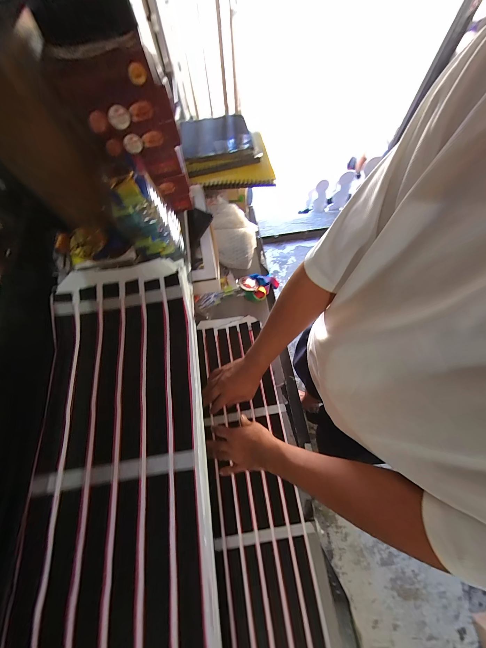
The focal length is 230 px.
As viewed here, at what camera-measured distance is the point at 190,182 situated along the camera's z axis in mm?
636

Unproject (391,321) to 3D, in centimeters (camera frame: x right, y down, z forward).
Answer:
(17.4, -0.3, 27.0)

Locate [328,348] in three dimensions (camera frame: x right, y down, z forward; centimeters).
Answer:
(14.8, 4.2, 39.7)

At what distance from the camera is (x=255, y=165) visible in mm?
688

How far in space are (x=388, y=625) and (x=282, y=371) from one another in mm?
1347

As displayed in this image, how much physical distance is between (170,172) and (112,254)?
170 millimetres

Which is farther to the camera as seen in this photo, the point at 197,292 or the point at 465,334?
the point at 197,292

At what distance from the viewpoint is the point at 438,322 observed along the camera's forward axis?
21.5 centimetres

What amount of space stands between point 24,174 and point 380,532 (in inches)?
27.25

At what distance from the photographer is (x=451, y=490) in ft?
0.760

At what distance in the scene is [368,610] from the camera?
1.006 m

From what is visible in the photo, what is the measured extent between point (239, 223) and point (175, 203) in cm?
29.2

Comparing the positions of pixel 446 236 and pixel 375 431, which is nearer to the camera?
pixel 446 236

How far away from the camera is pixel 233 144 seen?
0.665 meters

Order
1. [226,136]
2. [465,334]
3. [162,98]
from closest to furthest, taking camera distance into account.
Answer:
[465,334] → [162,98] → [226,136]

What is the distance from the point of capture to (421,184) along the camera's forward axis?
0.207m

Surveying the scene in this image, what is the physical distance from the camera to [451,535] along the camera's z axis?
0.233 meters

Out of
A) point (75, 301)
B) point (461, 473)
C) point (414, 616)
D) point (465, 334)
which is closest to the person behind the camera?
point (465, 334)

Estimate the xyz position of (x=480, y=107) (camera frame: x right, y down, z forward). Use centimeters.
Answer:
(17.0, -15.4, 16.5)

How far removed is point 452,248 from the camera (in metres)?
0.208

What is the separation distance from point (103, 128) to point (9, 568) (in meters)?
0.571

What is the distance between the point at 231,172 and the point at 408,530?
0.829 meters

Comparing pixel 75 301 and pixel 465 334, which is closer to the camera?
pixel 465 334
